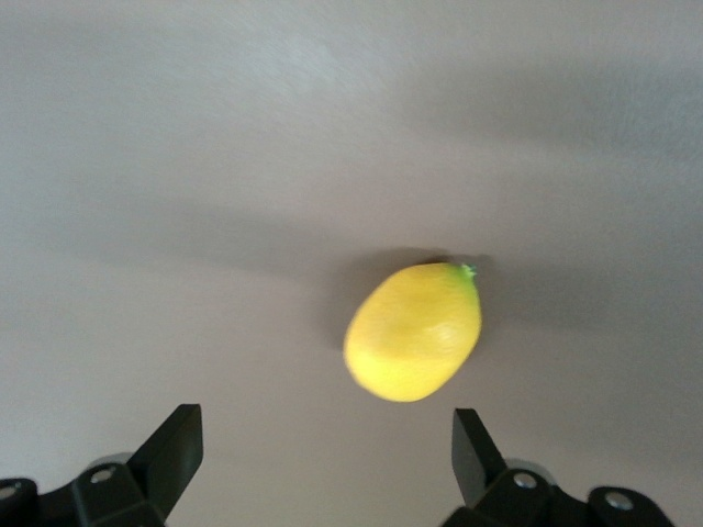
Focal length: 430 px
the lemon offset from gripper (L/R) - right: 4 centimeters
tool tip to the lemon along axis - 5 centimeters
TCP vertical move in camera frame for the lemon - up
